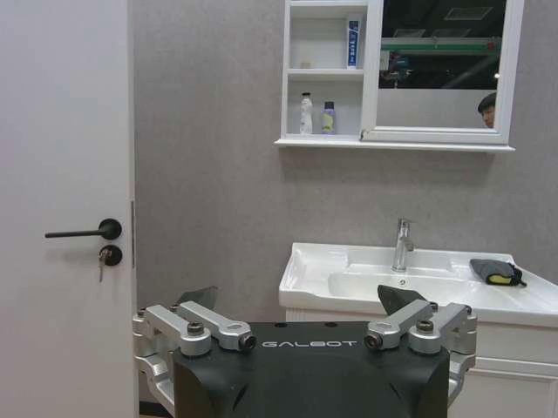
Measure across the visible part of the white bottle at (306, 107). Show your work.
True size ≈ 14.2 cm
Endpoints: (306, 92), (306, 133)
Size in pixels = 133 - 92 = 41 px
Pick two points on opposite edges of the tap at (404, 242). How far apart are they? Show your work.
True size ≈ 18.0 cm
Endpoints: (401, 271), (408, 220)
Size in pixels = √((408 - 401)² + (271 - 220)²) = 51 px
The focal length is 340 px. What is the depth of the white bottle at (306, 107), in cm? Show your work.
Depth = focal length · true size / size in pixels = 340 · 14.2 / 41 = 117.8 cm
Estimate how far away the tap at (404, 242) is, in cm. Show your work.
Depth = focal length · true size / size in pixels = 340 · 18.0 / 51 = 120.0 cm
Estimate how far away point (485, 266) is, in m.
1.114
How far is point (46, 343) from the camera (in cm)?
82.5
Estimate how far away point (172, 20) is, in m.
1.253
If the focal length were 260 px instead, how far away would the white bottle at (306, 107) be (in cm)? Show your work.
Depth = focal length · true size / size in pixels = 260 · 14.2 / 41 = 90.0 cm
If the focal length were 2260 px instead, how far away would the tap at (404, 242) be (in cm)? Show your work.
Depth = focal length · true size / size in pixels = 2260 · 18.0 / 51 = 797.6 cm
